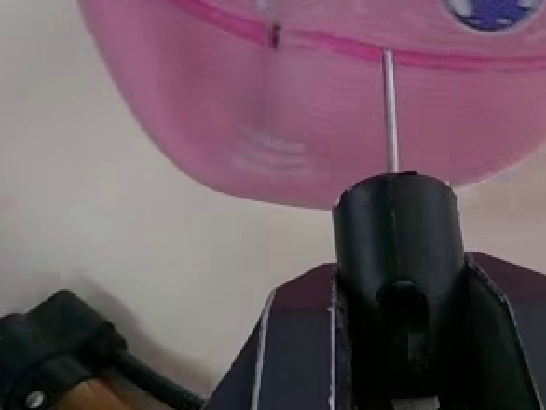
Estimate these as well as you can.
Can you tell how far the spot at (x=289, y=308) is from the camera?
=> around 8.4 cm
Determine the distance from the spot at (x=368, y=407) to the spot at (x=313, y=284).
=> around 1.7 cm
Give me the range from the camera to the spot at (x=368, y=407).
=> around 8.7 cm
How far off is the spot at (x=317, y=343) from whoever took this picture?
=> around 7.6 cm
Checking: how far is the spot at (x=232, y=399) from the spot at (x=468, y=291)?
=> around 3.6 cm
